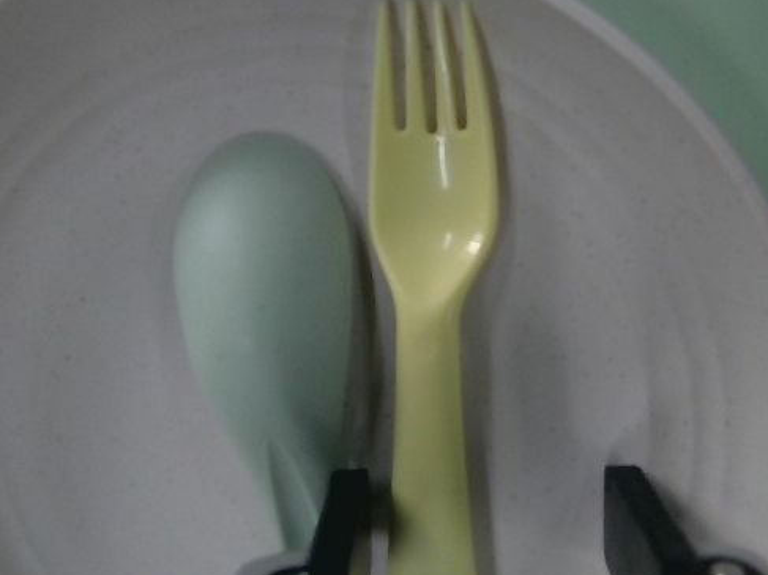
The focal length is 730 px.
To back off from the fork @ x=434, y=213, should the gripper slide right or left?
Right
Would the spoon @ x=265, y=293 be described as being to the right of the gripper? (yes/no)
No
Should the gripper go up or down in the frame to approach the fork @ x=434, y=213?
Up
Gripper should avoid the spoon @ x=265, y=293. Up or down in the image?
Down
